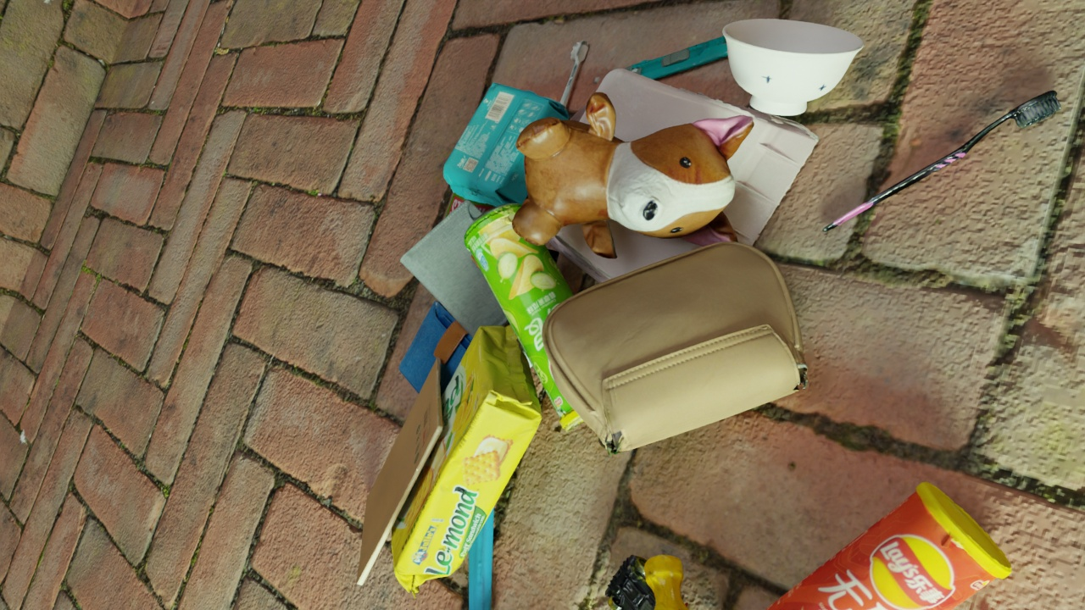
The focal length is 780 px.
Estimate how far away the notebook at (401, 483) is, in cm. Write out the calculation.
Edges: (439, 361), (358, 585)
Real size parallel to the image plane ≈ 25.5 cm
Size in pixels = √((439 - 358)² + (585 - 361)²) = 238 px
Distance = focal length × real size / size in pixels = 780 × 25.5 / 238 = 83.6 cm
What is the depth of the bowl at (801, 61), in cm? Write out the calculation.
Edges: (726, 47), (862, 47)
Real size parallel to the image plane ≈ 12.0 cm
Size in pixels = 862 - 726 = 136 px
Distance = focal length × real size / size in pixels = 780 × 12.0 / 136 = 68.8 cm
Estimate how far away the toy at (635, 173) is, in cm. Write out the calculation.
Edges: (516, 140), (745, 138)
Real size parallel to the image plane ≈ 19.8 cm
Size in pixels = √((745 - 516)² + (140 - 138)²) = 229 px
Distance = focal length × real size / size in pixels = 780 × 19.8 / 229 = 67.4 cm
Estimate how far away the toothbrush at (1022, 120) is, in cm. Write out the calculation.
Edges: (823, 229), (1060, 106)
Real size parallel to the image plane ≈ 21.0 cm
Size in pixels = √((1060 - 823)² + (229 - 106)²) = 267 px
Distance = focal length × real size / size in pixels = 780 × 21.0 / 267 = 61.3 cm
